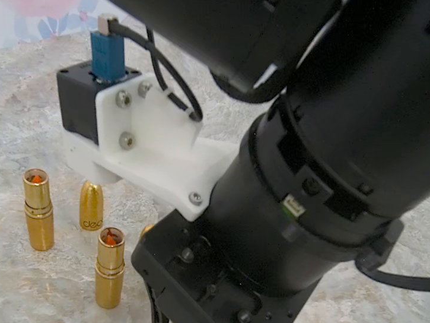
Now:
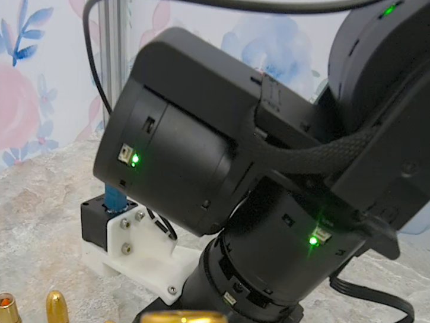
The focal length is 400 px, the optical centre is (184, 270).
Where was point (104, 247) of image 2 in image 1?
moved
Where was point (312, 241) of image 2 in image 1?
moved
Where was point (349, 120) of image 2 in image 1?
moved
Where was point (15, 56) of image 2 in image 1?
out of view
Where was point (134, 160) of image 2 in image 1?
moved
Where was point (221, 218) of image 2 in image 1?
moved
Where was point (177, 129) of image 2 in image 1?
moved
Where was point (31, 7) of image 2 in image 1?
out of view
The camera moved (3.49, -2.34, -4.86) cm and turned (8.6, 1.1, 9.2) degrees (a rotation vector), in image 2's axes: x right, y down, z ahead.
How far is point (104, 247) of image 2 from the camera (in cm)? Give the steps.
Same point in image 1: it moved, so can't triangulate
Estimated depth ≈ 27.5 cm
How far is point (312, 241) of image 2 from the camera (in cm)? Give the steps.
Same point in image 1: it moved, so can't triangulate
Estimated depth ≈ 17.5 cm
